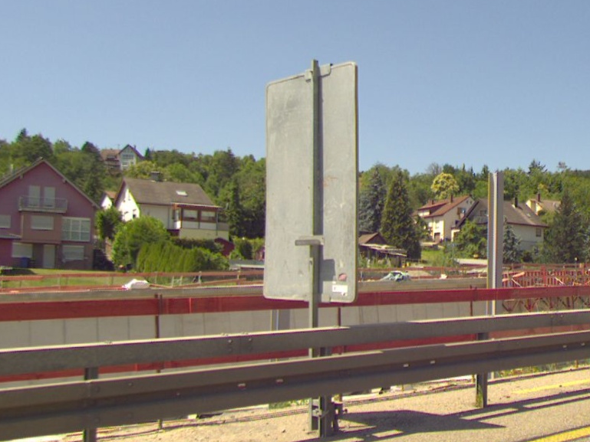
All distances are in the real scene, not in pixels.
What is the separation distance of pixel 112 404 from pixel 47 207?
160ft

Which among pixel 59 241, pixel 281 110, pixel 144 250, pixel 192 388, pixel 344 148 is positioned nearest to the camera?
pixel 344 148

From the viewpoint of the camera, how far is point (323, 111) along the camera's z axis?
691cm

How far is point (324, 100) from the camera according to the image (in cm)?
690

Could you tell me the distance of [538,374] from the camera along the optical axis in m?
9.51

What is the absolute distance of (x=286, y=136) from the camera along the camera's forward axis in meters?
7.29

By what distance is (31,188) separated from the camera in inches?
3059

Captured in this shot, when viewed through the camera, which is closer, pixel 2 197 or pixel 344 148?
pixel 344 148

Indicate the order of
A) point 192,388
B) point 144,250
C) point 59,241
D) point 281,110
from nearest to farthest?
point 281,110
point 192,388
point 144,250
point 59,241

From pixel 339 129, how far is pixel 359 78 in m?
0.46

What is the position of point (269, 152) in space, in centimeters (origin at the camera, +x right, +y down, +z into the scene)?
(-23, -63, 749)

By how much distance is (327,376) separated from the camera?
37.5 meters

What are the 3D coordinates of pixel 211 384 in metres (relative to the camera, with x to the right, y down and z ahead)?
(-3.63, 7.00, 34.17)

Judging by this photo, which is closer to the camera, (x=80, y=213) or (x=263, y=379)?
(x=263, y=379)

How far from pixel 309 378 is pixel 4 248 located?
122 feet

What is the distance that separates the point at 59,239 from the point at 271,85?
73.3m

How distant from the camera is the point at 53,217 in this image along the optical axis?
253 ft

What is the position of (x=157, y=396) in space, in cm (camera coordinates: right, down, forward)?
(-570, 714, 3276)

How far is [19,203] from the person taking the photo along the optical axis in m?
77.1

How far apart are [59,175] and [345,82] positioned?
249 ft

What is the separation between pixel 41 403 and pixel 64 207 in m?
50.7

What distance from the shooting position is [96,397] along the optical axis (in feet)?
103

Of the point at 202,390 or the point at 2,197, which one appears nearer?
the point at 202,390
